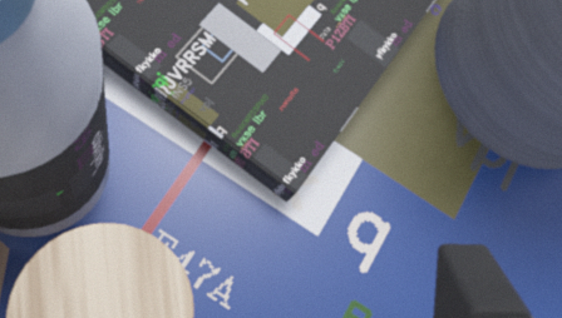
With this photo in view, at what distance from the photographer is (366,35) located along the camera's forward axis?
10.29 inches

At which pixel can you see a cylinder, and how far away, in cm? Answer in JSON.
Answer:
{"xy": [99, 317], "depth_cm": 15.5}

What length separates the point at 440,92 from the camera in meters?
0.280

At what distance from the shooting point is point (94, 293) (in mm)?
156

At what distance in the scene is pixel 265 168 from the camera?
240mm

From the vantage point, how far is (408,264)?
0.844 ft

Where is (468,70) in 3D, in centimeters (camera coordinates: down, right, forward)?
(-3.4, 7.1, 25.8)

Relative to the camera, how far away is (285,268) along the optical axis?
24.7cm

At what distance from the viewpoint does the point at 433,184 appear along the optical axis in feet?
0.879

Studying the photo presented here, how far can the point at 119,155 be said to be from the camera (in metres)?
0.245

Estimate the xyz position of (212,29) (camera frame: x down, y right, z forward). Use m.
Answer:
(-0.047, -0.025, 0.249)
